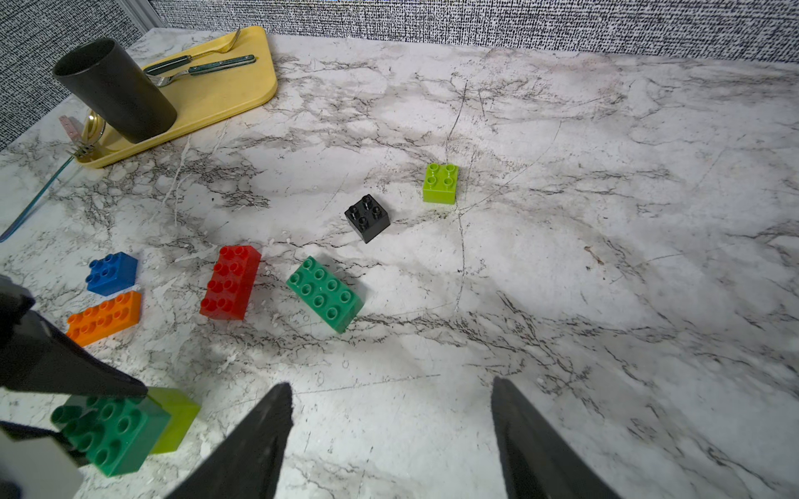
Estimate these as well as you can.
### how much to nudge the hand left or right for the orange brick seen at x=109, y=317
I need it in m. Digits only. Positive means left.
+0.277

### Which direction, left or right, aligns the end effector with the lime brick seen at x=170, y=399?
left

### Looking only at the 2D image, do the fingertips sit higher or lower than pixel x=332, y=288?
lower

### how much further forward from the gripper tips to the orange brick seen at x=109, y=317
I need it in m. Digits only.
0.149

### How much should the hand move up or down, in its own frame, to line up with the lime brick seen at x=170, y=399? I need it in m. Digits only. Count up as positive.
-0.111

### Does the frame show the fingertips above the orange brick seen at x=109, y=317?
no

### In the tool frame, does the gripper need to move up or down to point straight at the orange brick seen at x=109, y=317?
down

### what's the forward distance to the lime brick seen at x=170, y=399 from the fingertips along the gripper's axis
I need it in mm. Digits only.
79

